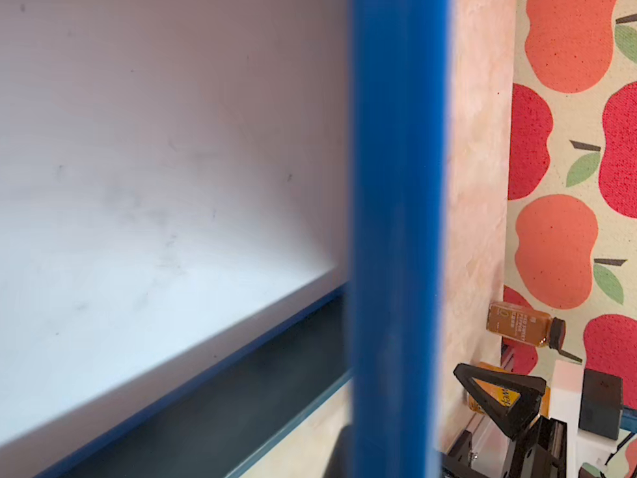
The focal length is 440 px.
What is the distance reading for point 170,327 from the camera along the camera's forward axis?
0.23 m

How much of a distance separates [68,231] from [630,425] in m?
0.36

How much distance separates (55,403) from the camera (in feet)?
0.65

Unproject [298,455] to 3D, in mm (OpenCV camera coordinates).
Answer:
(-11, 153, 357)

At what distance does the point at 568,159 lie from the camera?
0.64 meters

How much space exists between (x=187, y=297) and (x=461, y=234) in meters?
0.39

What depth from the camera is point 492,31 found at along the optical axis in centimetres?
51.5

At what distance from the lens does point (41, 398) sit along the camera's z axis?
19.4cm

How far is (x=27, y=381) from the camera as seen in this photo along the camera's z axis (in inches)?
7.41

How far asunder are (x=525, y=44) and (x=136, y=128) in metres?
0.65

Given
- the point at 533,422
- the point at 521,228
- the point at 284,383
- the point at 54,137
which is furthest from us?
the point at 521,228

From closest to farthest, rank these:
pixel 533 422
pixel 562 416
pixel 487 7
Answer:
1. pixel 562 416
2. pixel 533 422
3. pixel 487 7

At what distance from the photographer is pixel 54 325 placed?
191mm

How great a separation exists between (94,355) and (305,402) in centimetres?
10.7

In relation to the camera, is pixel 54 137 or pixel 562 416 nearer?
pixel 54 137

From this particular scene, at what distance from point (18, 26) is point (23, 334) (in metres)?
0.10

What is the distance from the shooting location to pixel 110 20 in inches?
7.12

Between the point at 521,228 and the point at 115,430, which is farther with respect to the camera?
the point at 521,228

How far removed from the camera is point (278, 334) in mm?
294

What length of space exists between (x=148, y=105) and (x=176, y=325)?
0.10m

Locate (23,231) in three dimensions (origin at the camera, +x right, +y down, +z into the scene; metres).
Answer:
(-0.105, -0.004, 0.176)

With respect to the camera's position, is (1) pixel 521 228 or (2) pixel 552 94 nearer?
(2) pixel 552 94

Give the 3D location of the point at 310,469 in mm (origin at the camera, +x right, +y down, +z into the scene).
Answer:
(-3, 169, 371)
